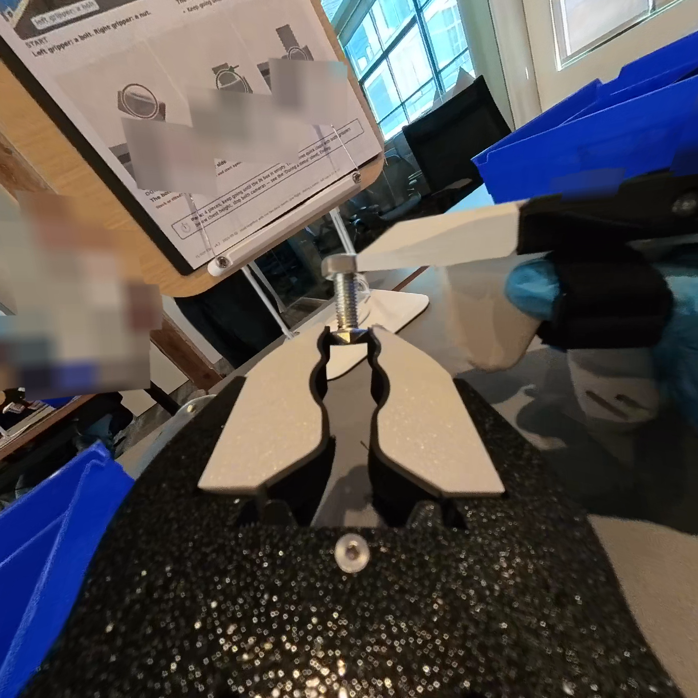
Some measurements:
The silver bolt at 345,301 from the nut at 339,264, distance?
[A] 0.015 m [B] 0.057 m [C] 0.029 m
A
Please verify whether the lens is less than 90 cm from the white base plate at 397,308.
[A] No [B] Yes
B
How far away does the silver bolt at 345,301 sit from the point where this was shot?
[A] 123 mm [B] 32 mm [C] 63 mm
A
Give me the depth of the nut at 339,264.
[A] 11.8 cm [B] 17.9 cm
A
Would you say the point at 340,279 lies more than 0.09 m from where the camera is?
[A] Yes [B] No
A
